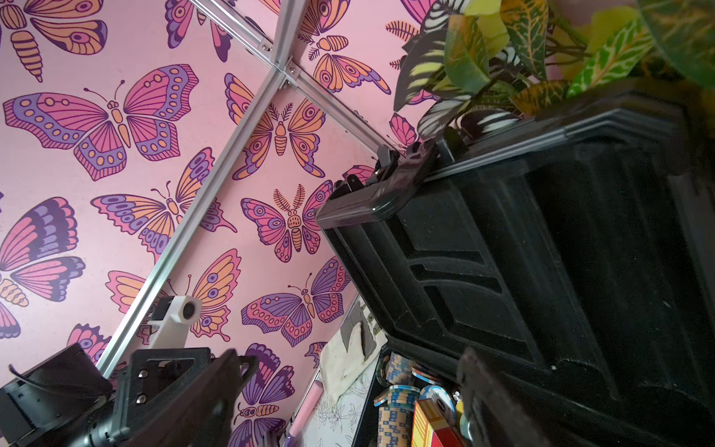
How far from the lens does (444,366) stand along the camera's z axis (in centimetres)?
29.9

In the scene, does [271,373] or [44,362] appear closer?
[44,362]

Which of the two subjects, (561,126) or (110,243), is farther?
(110,243)

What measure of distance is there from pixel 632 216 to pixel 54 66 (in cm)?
76.0

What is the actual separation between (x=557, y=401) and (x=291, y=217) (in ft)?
1.732

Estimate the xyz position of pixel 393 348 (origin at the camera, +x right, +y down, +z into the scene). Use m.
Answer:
(0.050, 0.166, 0.372)

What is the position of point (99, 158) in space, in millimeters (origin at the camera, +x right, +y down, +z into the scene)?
(-482, -114, 458)

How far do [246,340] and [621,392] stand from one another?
2.066ft

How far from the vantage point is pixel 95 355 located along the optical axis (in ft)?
1.624

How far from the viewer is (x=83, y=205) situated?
45.9 cm

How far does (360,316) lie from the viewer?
55.4 cm

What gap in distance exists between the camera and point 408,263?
29.6cm

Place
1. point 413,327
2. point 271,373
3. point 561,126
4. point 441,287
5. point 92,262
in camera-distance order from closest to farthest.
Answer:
point 561,126 < point 441,287 < point 413,327 < point 92,262 < point 271,373

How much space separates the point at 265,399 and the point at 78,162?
24.36 inches

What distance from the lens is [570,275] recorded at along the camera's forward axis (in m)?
0.172

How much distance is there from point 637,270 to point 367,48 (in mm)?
402

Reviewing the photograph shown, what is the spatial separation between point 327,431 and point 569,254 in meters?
0.504

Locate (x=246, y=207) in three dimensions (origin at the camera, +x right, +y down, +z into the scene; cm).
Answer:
(-25.0, -3.4, 56.7)

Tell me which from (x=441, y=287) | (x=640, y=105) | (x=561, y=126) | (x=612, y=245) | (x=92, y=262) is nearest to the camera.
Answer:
(x=640, y=105)

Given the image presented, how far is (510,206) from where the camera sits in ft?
0.576

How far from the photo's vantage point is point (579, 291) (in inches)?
6.80

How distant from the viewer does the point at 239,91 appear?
52.7cm
